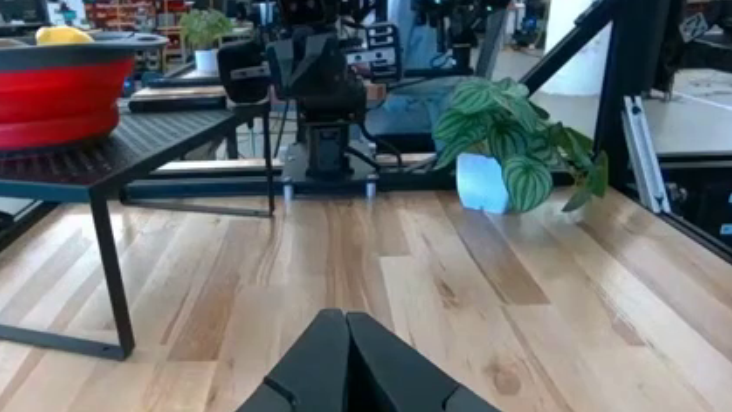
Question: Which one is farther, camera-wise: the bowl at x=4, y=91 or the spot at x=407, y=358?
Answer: The bowl at x=4, y=91.

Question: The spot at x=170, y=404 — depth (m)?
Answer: 0.351 m.

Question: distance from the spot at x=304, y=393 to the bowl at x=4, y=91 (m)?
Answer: 0.413 m.

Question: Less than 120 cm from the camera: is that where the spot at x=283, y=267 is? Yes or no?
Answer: Yes.

